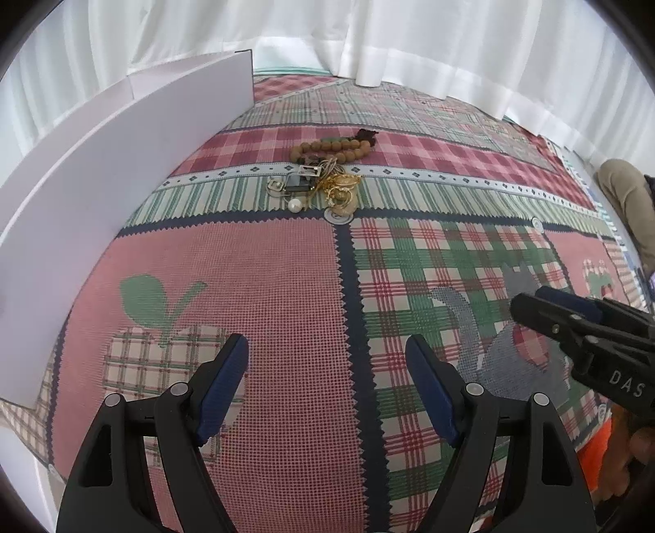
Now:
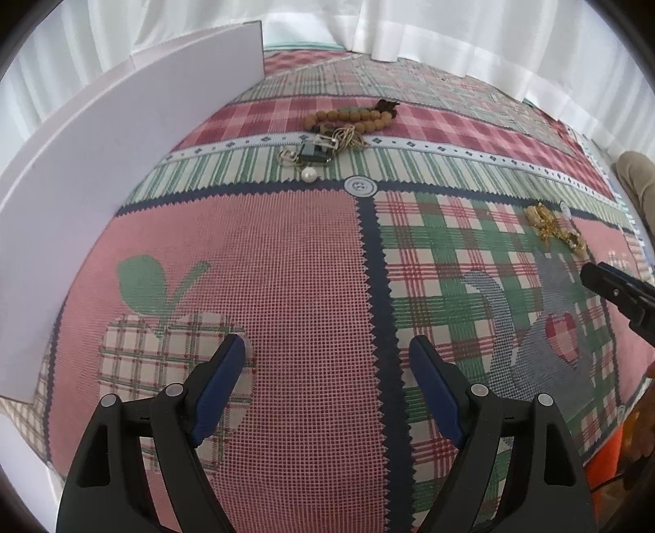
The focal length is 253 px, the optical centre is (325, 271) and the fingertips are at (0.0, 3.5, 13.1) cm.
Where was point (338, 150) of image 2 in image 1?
[320, 179]
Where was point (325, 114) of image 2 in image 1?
[309, 145]
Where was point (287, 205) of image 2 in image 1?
[274, 232]
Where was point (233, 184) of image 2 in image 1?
[225, 212]
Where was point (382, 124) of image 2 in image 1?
[361, 153]
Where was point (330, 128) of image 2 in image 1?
[314, 159]
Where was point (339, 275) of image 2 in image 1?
[318, 294]
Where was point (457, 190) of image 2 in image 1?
[428, 214]
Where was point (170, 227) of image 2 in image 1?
[168, 249]
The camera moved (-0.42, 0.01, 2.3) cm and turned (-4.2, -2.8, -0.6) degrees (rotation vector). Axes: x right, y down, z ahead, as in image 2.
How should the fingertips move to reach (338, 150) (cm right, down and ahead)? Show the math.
Same point in image 1: (320, 179)
Lens distortion: small
Corrected for the turn = (320, 179) rotated by (4.2, 2.8, 0.6) degrees = (334, 157)
Disparity in y = 157 - 150 = 7 px, too small to triangulate
Depth ~ 18.6 cm
Right of the camera ~ 1.0 cm
Down from the camera ~ -9.7 cm
From the fingertips = (right, down, depth) - fingertips = (1.0, -9.7, 18.6) - (0.0, 3.5, 13.1) = (1.0, -13.2, 5.5) cm
Between the fingers? no
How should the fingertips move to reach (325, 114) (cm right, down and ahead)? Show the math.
Same point in image 1: (309, 145)
Lens distortion: too large to triangulate
Depth ~ 21.0 cm
Right of the camera ~ 0.0 cm
Down from the camera ~ -15.1 cm
From the fingertips = (right, down, depth) - fingertips = (0.0, -15.1, 21.0) - (0.0, 3.5, 13.1) = (0.0, -18.6, 7.9) cm
Between the fingers? no
